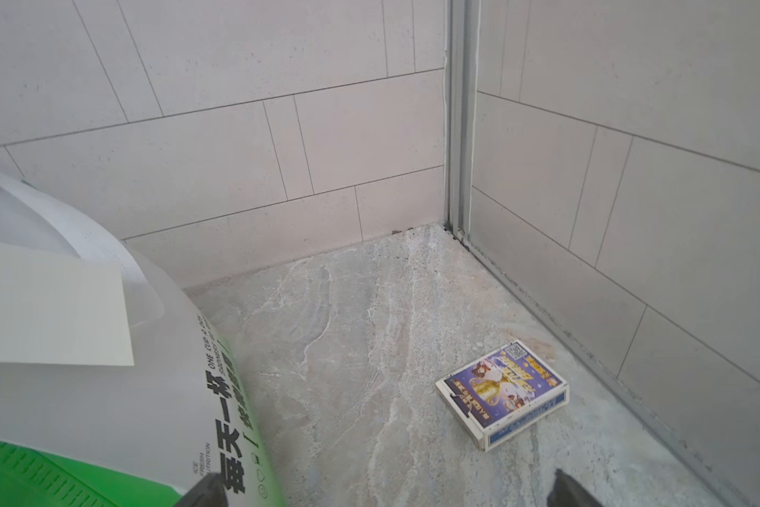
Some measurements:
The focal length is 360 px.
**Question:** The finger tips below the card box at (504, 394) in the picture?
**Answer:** Yes.

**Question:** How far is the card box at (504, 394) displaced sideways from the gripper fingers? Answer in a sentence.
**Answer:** Laterally, the card box at (504, 394) lies away from the gripper tips by 9.6 cm to the right.

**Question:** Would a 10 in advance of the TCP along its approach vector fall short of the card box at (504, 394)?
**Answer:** no

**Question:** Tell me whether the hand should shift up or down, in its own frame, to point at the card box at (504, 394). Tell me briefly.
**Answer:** The gripper should go down.

